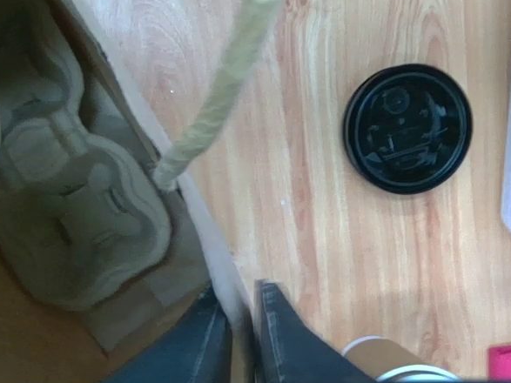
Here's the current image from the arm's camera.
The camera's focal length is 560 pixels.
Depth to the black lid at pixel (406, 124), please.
40.6 centimeters.
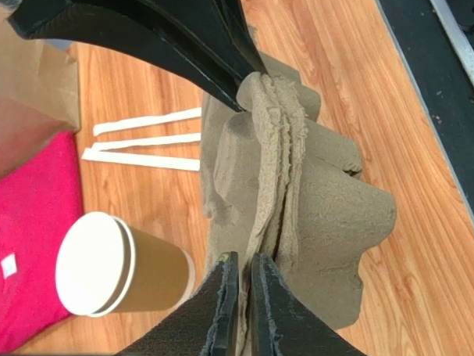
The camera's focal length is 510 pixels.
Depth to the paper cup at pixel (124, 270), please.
41.0 centimeters.
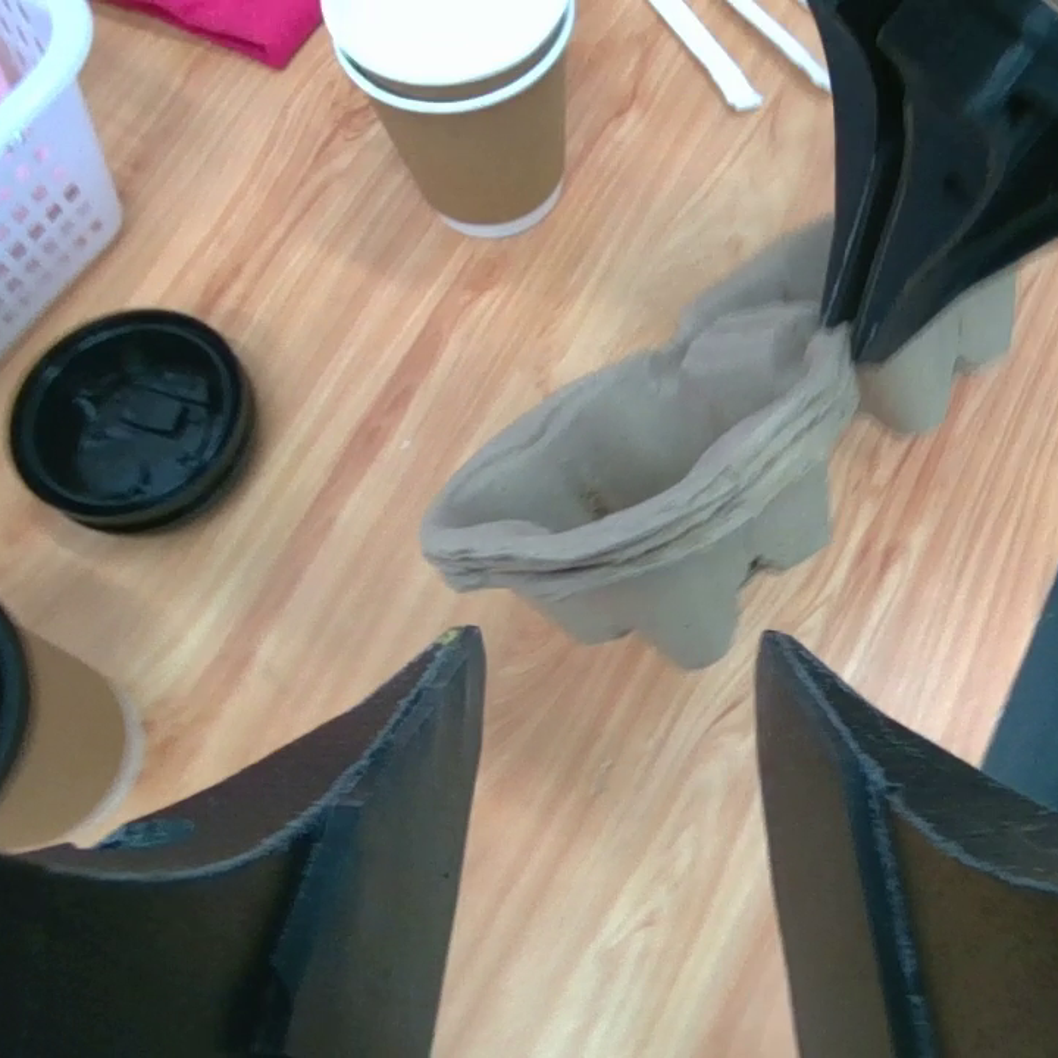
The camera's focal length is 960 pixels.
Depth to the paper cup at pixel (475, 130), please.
34.3 centimeters.
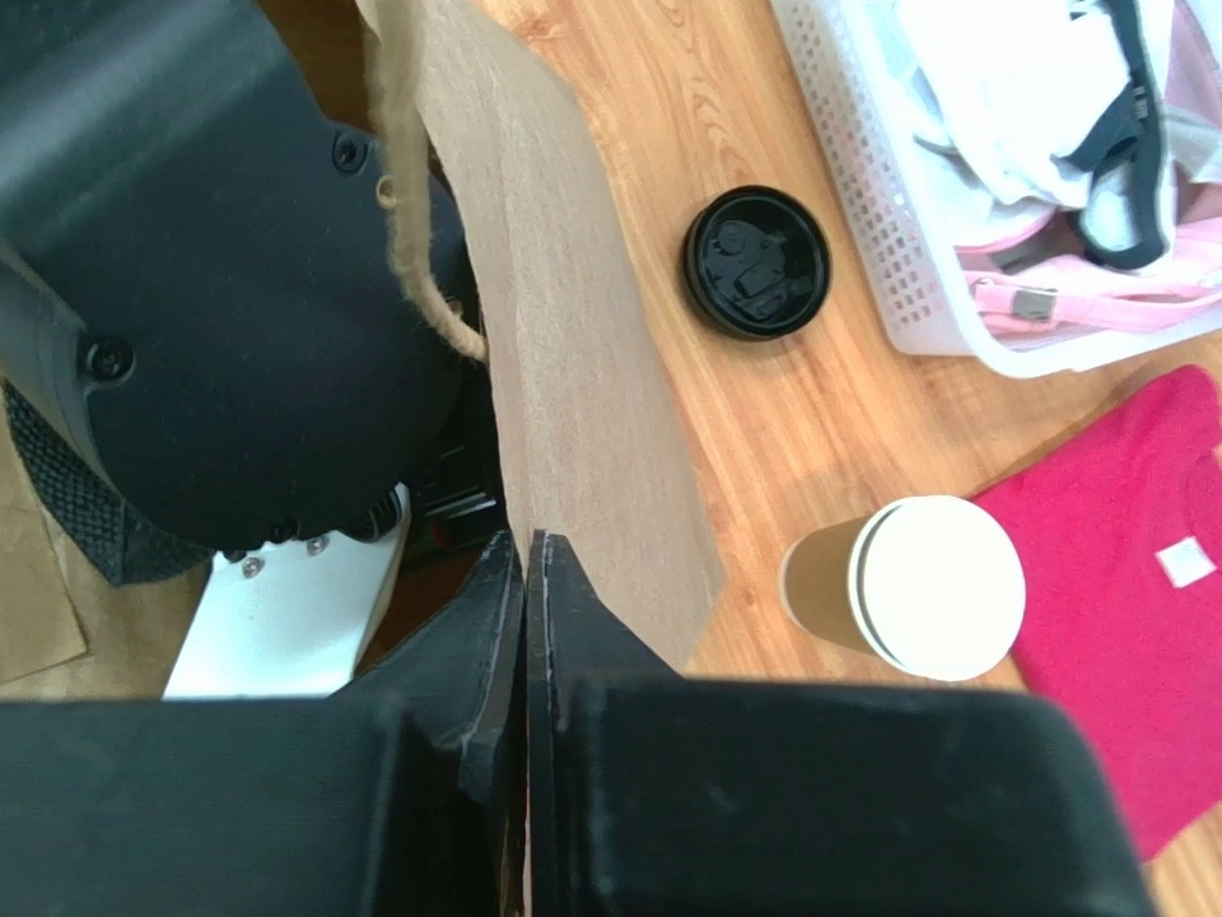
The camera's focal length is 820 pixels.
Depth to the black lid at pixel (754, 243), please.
49.7 centimeters.
